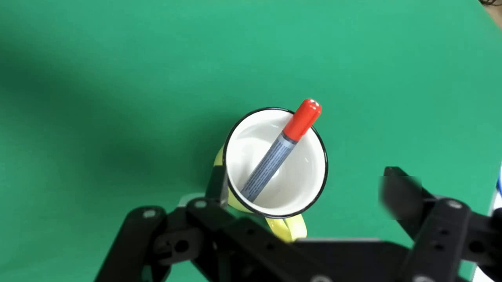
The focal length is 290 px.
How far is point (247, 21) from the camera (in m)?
0.37
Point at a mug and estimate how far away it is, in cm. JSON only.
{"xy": [291, 191], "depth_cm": 26.3}
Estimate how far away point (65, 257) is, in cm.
25.4
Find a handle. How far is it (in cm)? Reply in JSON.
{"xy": [288, 228], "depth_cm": 24.9}
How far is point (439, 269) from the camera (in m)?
0.07
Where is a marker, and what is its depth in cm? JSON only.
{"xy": [307, 112], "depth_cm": 23.9}
